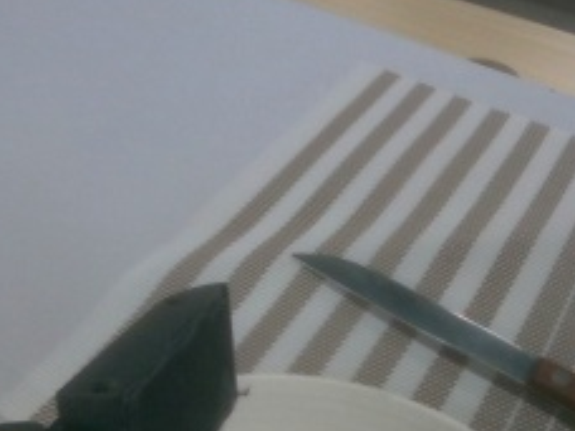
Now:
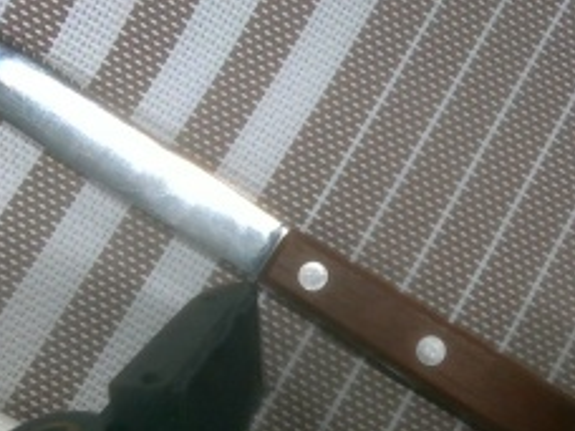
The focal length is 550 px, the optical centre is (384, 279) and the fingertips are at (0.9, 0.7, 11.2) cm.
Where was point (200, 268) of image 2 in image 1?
[482, 385]
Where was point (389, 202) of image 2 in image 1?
out of view
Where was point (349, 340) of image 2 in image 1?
out of view
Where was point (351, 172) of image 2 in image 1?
[560, 335]
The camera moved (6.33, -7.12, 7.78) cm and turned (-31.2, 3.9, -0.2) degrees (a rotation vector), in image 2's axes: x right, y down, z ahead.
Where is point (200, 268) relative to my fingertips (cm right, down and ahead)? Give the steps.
In image 1: (482, 385)
Lens distortion: small
With the camera's turn undone = (482, 385) rotated by (31.2, -3.9, 0.2) degrees = (447, 76)
Parallax in x = 447 - 200 = 247 px
Pixels from centre = 447 - 384 = 63 px
Depth = (focal length × move right - pixels from centre × move ahead) / parallax = (550 × 6.33 - 63 × 7.78) / 247 = (3481.5 - 490.14) / 247 = 2991.36 / 247 = 12.1 cm
Right of the camera = (x - centre x) × depth / focal length = (200 - 384) × 12.1 / 550 = -4.0 cm
Down from the camera = (y - centre y) × depth / focal length = (268 - 279) × 12.1 / 550 = -0.2 cm
From the fingertips = (right, down, depth) - fingertips = (-4.0, -0.2, 12.1) - (0.9, 0.7, 11.2) = (-4.9, -0.9, 0.9) cm
Would the fingertips close on that exact spot? maybe
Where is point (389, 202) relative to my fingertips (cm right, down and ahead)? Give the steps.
In image 1: out of view, so can't triangulate
Depth by eye ≈ 12.6 cm
Right of the camera = (x - centre x) × depth / focal length = (389 - 384) × 12.6 / 550 = 0.1 cm
Down from the camera = (y - centre y) × depth / focal length = (202 - 279) × 12.6 / 550 = -1.8 cm
From the fingertips = (right, down, depth) - fingertips = (0.1, -1.8, 12.6) - (0.9, 0.7, 11.2) = (-0.8, -2.5, 1.4) cm
Would the fingertips close on that exact spot? no
